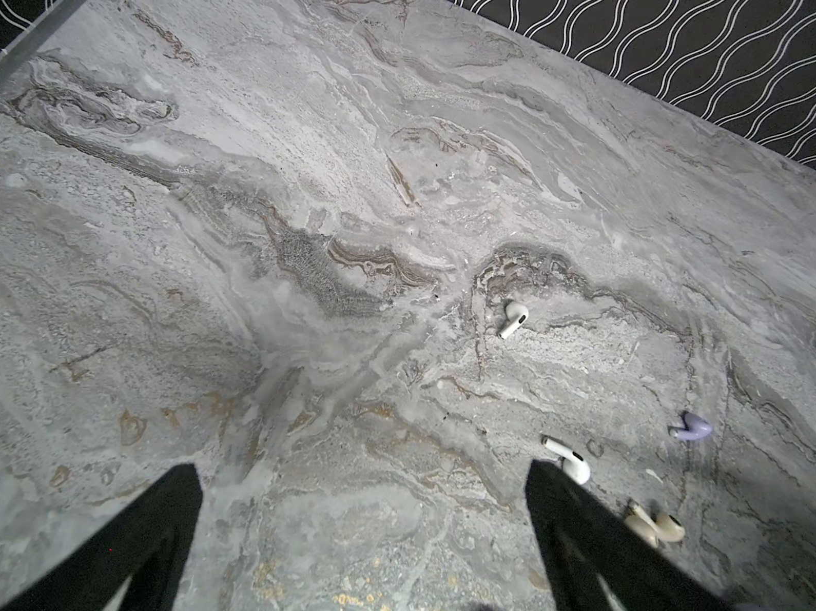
### To move the lavender earbud at (698, 430) onto the spot of the white earbud at (516, 312) by the shortest path, which way does it go in the image, left or right?
left

### The lavender earbud at (698, 430) should sit in the middle of the final image. Trimming is not allowed, only adding canvas: which side, right or left?
right

